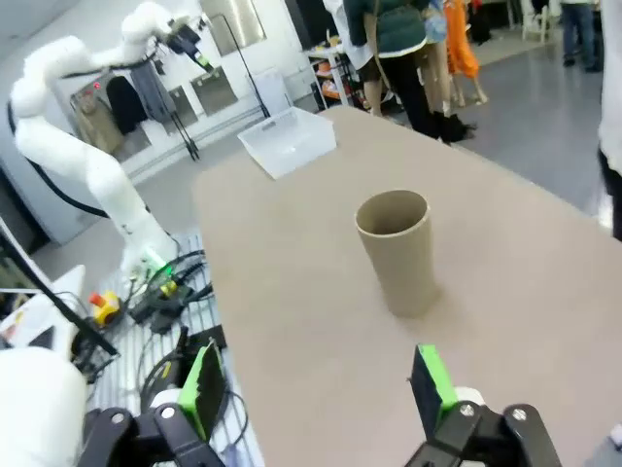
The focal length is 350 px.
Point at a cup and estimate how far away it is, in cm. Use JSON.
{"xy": [397, 251], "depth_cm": 36.8}
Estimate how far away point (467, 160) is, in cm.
67.9
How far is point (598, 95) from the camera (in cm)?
223.5
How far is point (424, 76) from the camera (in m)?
2.166
